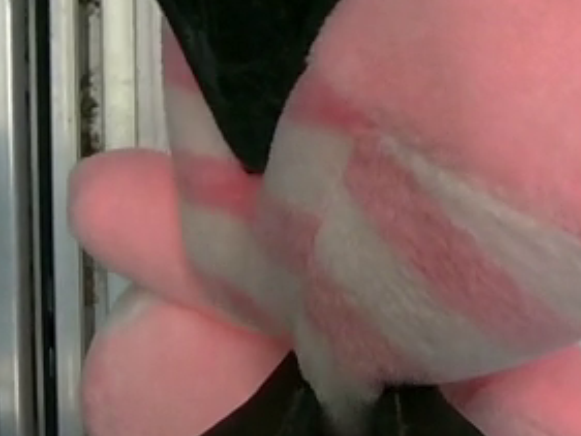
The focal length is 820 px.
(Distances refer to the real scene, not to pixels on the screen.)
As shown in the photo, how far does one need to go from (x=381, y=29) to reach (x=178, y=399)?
79 mm

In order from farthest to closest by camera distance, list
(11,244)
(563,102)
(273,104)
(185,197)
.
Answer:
(11,244)
(185,197)
(273,104)
(563,102)

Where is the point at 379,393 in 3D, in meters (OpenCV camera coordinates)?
(0.013, 0.025, 0.115)

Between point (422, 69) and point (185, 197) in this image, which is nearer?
point (422, 69)

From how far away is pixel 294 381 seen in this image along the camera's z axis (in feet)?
0.399

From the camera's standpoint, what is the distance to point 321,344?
11.5 centimetres

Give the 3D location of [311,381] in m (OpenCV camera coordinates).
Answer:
(0.003, 0.024, 0.119)

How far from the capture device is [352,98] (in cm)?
10.4

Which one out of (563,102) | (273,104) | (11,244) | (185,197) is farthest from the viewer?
(11,244)

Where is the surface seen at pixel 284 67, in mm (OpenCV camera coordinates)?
(-1, -20, 113)

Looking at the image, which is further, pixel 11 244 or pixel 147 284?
pixel 11 244

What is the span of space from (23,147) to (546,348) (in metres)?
0.237

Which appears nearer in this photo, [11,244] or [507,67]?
[507,67]

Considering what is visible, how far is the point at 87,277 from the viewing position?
299 mm

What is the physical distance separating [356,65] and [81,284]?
0.216m

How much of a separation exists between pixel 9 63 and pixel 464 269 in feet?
0.787

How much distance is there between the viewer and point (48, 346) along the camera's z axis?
0.982 ft

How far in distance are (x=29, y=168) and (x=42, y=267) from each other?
1.39 inches

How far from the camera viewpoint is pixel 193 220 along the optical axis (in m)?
0.136

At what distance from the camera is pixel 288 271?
119 millimetres

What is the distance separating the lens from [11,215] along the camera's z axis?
0.296 metres

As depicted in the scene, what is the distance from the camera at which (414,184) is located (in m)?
0.101
